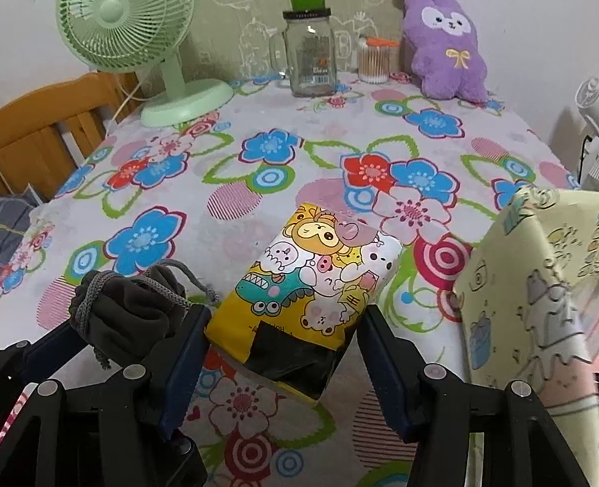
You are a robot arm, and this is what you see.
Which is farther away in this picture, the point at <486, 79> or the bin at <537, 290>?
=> point at <486, 79>
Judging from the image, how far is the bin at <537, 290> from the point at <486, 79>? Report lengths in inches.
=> 24.7
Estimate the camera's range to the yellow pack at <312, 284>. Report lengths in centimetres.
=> 11.2
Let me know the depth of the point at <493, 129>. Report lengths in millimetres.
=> 346
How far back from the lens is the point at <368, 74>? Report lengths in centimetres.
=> 46.5
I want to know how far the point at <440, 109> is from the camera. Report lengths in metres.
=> 0.386
